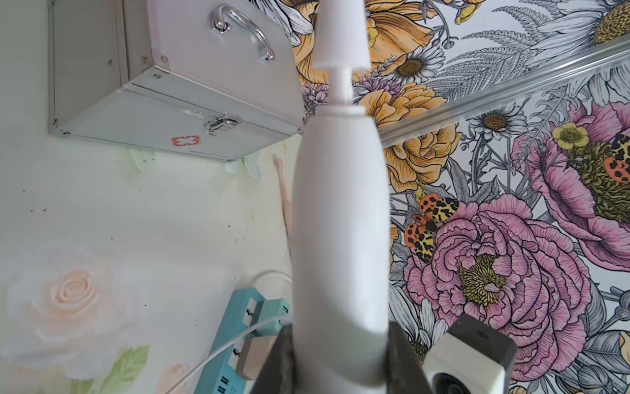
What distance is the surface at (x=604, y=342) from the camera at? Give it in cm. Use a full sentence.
Measured from the camera, the surface at (x=604, y=342) is 59.2 cm away.

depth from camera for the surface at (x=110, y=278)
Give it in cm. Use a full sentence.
The depth of the surface at (x=110, y=278) is 38.5 cm.

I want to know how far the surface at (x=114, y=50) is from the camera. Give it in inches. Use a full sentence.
The depth of the surface at (x=114, y=50) is 12.1 in.

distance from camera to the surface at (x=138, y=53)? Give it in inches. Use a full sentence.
The surface at (x=138, y=53) appears at a camera distance of 11.4 in.

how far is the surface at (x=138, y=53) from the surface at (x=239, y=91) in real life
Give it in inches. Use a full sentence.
Going straight from the surface at (x=239, y=91) to the surface at (x=138, y=53) covers 4.2 in.

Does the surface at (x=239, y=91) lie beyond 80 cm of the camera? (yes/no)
No.

